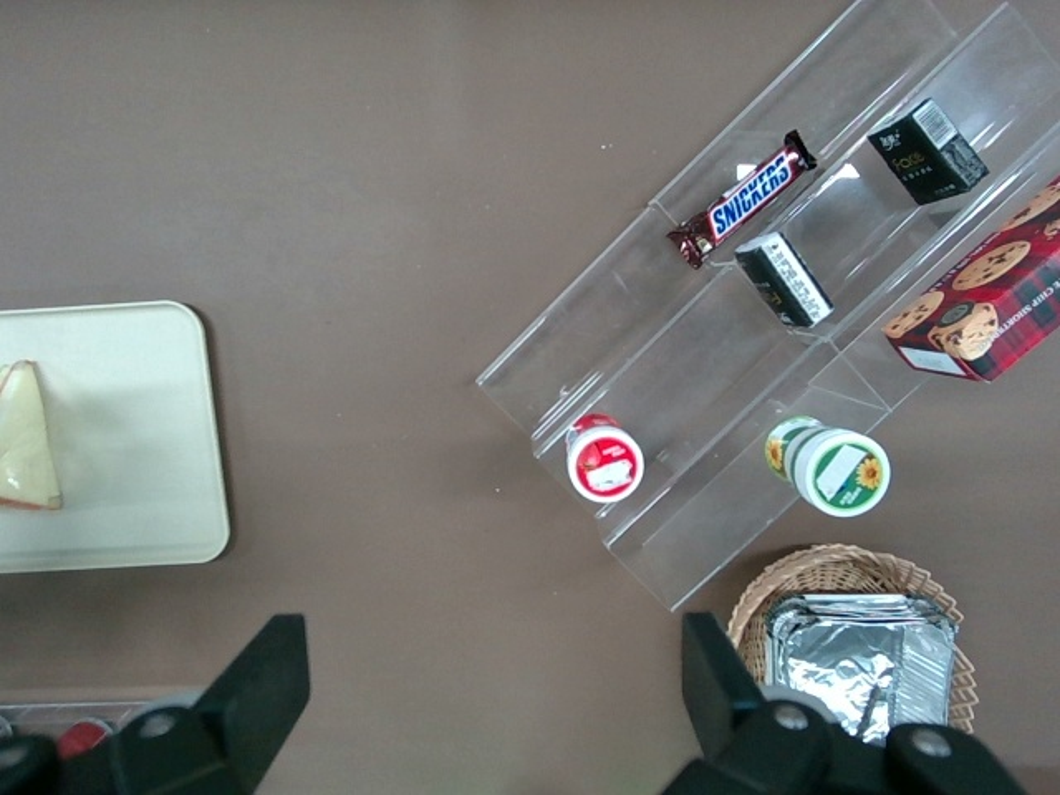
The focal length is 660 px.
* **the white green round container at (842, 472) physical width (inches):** 1.9
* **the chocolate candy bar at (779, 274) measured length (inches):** 2.7
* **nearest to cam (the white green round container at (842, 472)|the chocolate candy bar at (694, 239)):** white green round container
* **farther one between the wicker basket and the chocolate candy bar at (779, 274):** wicker basket
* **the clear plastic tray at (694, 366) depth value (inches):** 24.4
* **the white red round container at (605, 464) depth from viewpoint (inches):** 16.9
